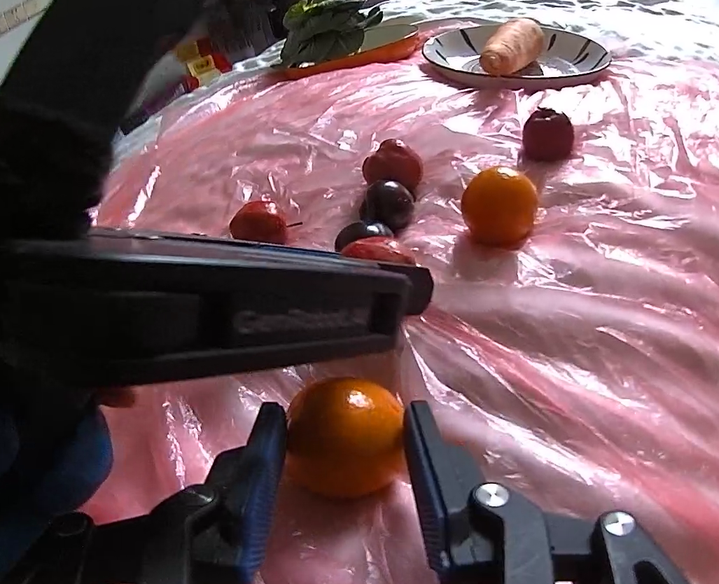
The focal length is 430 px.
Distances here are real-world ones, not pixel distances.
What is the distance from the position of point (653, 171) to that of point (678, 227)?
0.154 feet

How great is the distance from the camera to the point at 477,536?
6.8cm

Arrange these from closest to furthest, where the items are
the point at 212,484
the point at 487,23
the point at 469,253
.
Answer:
the point at 212,484
the point at 469,253
the point at 487,23

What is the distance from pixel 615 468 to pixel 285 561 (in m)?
0.10

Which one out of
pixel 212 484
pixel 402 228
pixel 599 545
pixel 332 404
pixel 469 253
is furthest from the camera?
pixel 402 228

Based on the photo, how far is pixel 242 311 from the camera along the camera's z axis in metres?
0.07

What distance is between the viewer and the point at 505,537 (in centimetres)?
6.1

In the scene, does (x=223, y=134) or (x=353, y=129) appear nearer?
(x=353, y=129)

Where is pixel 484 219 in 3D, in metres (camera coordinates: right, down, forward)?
(0.057, -0.033, 0.190)

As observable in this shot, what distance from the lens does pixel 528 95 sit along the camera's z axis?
292mm

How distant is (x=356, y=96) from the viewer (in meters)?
0.33

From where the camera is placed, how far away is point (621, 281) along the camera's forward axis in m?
0.15

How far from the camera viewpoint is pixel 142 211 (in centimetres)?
28.9

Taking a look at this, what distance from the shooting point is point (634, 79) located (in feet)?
0.93

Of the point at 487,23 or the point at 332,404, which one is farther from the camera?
the point at 487,23

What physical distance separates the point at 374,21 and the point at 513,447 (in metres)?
0.50

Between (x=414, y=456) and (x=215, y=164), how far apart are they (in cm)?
27.6

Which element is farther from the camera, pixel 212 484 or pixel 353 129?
pixel 353 129

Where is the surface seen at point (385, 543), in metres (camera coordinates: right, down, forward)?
(0.008, 0.069, 0.104)

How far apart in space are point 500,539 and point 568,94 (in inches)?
12.54

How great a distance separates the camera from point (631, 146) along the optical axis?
21.1 centimetres

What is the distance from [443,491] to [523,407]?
6.2cm

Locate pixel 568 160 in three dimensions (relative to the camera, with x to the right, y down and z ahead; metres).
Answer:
(0.120, -0.075, 0.218)
